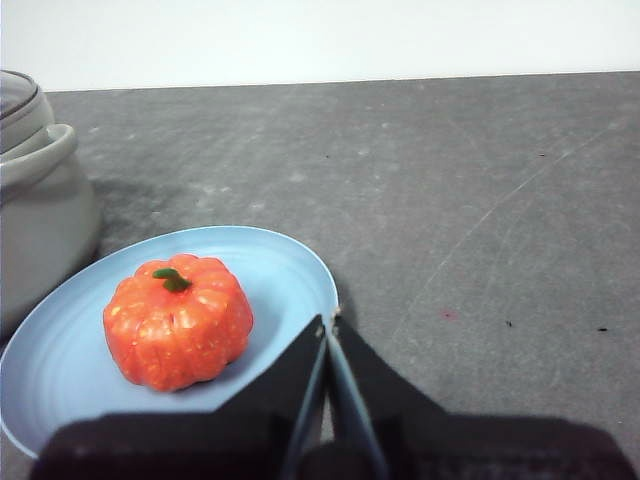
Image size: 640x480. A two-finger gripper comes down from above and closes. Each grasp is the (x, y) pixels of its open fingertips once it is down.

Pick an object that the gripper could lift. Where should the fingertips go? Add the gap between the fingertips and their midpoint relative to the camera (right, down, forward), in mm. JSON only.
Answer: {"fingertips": [[94, 347], [252, 283]], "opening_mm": 90, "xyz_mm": [-85, 42, 256]}

